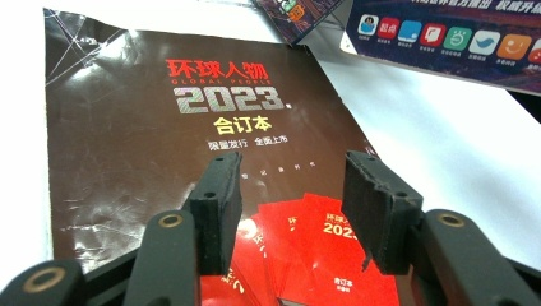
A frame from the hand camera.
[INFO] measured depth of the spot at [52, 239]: 4.4 in
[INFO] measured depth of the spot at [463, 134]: 12.1 in
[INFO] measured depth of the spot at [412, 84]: 13.0 in
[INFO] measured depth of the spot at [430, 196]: 8.8 in
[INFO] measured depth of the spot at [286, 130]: 7.9 in
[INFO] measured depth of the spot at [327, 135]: 8.5 in
